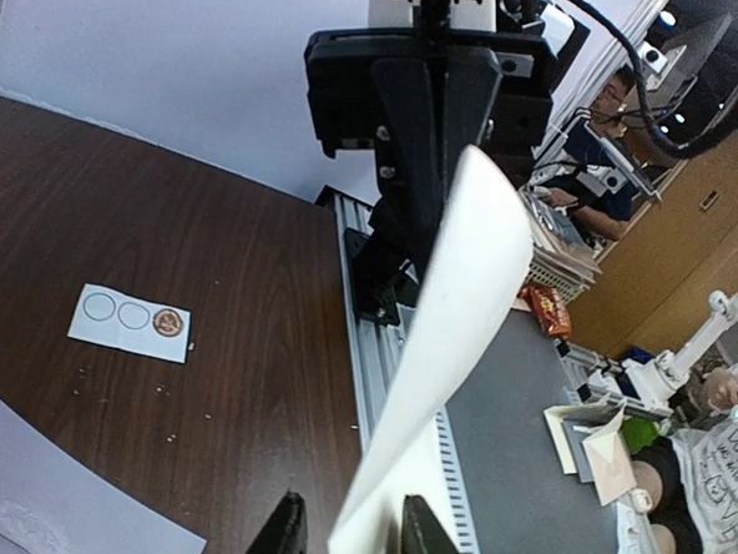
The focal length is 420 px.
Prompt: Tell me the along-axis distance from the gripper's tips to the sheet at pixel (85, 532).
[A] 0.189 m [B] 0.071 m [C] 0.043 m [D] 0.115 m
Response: B

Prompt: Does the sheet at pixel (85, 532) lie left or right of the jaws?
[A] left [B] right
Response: A

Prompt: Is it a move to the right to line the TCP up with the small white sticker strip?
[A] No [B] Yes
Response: A

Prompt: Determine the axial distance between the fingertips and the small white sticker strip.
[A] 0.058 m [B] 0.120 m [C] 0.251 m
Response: C

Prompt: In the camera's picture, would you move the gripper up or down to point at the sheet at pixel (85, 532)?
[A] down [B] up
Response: A

